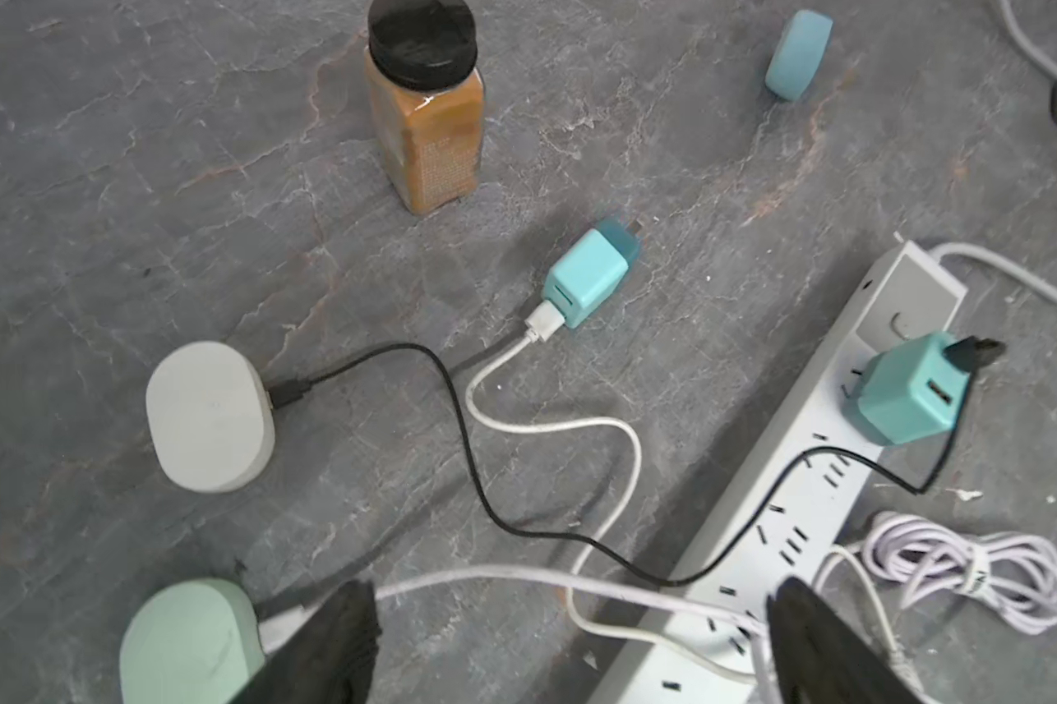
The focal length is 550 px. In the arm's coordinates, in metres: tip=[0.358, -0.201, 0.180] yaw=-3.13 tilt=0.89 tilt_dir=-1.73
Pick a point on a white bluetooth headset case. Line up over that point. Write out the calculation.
White bluetooth headset case: at (210, 416)
Spot straight below the gripper: (493, 561)
Offset right in the picture ≈ -0.120 m
Offset up in the picture ≈ 0.052 m
Picture right, in the arm's axes = (cos(yaw), sin(yaw)) = (cos(-3.13), sin(-3.13)) = (-1.000, -0.012)
Picture up, in the arm's axes = (-sin(yaw), cos(yaw)) = (0.012, -1.000)
Move = offset right * picture right + offset up * picture up = -0.120 * (-1.000, -0.012) + 0.052 * (0.012, -1.000) = (0.121, -0.051) m
Goal = tip + move = (0.358, -0.201) + (0.121, -0.051) = (0.479, -0.252) m
Length of the move = sqrt(0.121^2 + (-0.051)^2) = 0.131 m
Lined up already (within 0.02 m)? 0.131 >= 0.02, so no
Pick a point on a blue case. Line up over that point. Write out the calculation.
Blue case: at (797, 55)
Spot straight below the gripper: (493, 561)
Offset right in the picture ≈ 0.181 m
Offset up in the picture ≈ 0.280 m
Picture right, in the arm's axes = (cos(yaw), sin(yaw)) = (cos(-3.13), sin(-3.13)) = (-1.000, -0.012)
Picture up, in the arm's axes = (-sin(yaw), cos(yaw)) = (0.012, -1.000)
Move = offset right * picture right + offset up * picture up = 0.181 * (-1.000, -0.012) + 0.280 * (0.012, -1.000) = (-0.178, -0.282) m
Goal = tip + move = (0.358, -0.201) + (-0.178, -0.282) = (0.180, -0.483) m
Length of the move = sqrt((-0.178)^2 + (-0.282)^2) = 0.333 m
Lined up already (within 0.02 m)? 0.333 >= 0.02, so no
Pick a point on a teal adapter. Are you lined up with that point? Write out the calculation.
Teal adapter: at (905, 396)
Spot straight below the gripper: (493, 561)
Offset right in the picture ≈ 0.170 m
Offset up in the picture ≈ 0.062 m
Picture right, in the arm's axes = (cos(yaw), sin(yaw)) = (cos(-3.13), sin(-3.13)) = (-1.000, -0.012)
Picture up, in the arm's axes = (-sin(yaw), cos(yaw)) = (0.012, -1.000)
Move = offset right * picture right + offset up * picture up = 0.170 * (-1.000, -0.012) + 0.062 * (0.012, -1.000) = (-0.169, -0.064) m
Goal = tip + move = (0.358, -0.201) + (-0.169, -0.064) = (0.189, -0.265) m
Length of the move = sqrt((-0.169)^2 + (-0.064)^2) = 0.181 m
Lined up (within 0.02 m)? 0.181 >= 0.02, so no
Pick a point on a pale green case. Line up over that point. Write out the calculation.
Pale green case: at (187, 664)
Spot straight below the gripper: (493, 561)
Offset right in the picture ≈ -0.109 m
Offset up in the picture ≈ -0.030 m
Picture right, in the arm's axes = (cos(yaw), sin(yaw)) = (cos(-3.13), sin(-3.13)) = (-1.000, -0.012)
Picture up, in the arm's axes = (-sin(yaw), cos(yaw)) = (0.012, -1.000)
Move = offset right * picture right + offset up * picture up = -0.109 * (-1.000, -0.012) + (-0.030) * (0.012, -1.000) = (0.109, 0.031) m
Goal = tip + move = (0.358, -0.201) + (0.109, 0.031) = (0.467, -0.170) m
Length of the move = sqrt(0.109^2 + 0.031^2) = 0.113 m
Lined up already (within 0.02 m)? 0.113 >= 0.02, so no
